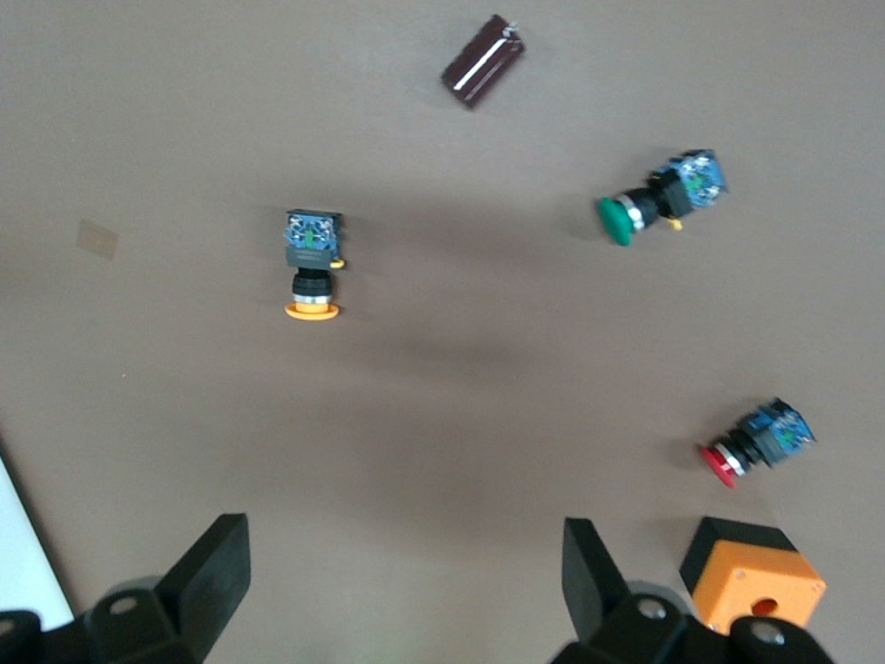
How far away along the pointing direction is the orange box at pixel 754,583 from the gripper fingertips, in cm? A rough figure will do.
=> 24
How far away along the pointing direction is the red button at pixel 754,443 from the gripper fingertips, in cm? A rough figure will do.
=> 26
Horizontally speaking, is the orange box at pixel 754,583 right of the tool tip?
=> Yes.
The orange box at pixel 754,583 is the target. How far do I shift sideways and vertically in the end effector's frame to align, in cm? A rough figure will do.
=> right 26 / down 17
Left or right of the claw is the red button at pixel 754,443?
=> right
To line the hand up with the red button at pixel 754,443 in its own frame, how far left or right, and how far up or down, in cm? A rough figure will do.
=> right 26 / down 6
